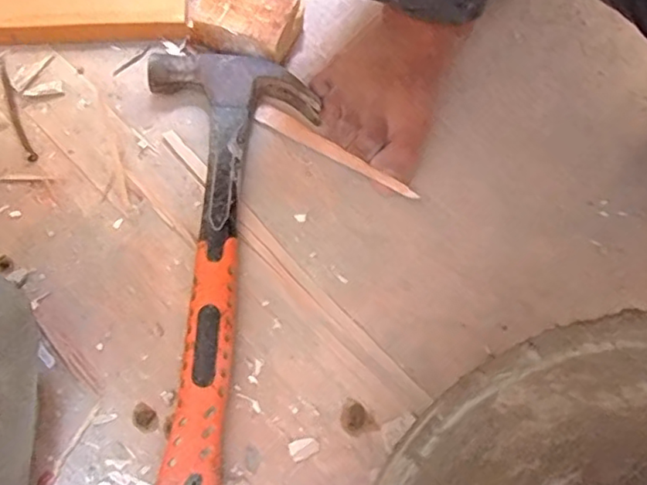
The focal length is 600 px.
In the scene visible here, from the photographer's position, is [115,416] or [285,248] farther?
[285,248]

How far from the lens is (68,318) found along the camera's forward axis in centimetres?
38.8

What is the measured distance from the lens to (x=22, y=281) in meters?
0.39

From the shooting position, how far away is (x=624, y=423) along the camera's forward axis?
0.28m

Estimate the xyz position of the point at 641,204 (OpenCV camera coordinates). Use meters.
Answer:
(0.229, -0.028, 0.439)

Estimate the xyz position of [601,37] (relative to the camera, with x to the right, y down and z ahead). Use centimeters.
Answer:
(22.6, -16.7, 48.8)

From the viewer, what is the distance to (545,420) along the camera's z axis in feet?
0.95

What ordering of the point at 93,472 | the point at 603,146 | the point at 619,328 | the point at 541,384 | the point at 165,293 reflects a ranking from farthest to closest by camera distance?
the point at 603,146
the point at 165,293
the point at 93,472
the point at 541,384
the point at 619,328

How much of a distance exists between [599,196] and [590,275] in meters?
0.06

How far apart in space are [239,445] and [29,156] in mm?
253

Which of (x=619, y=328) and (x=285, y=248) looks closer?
(x=619, y=328)

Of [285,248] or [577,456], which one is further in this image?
[285,248]

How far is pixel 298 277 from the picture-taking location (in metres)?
0.41

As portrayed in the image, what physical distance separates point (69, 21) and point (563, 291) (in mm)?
417

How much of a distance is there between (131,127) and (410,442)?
0.982ft

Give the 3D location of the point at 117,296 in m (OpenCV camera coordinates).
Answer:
(-0.137, 0.036, 0.395)

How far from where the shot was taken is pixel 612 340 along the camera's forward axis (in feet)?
0.82

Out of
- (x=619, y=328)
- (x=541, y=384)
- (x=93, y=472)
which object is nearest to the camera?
(x=619, y=328)

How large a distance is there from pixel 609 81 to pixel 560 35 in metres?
0.05

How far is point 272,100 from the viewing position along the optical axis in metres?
0.45

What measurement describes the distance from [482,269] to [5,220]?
332 millimetres

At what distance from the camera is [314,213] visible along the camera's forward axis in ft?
1.39

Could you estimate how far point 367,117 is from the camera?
0.43 meters
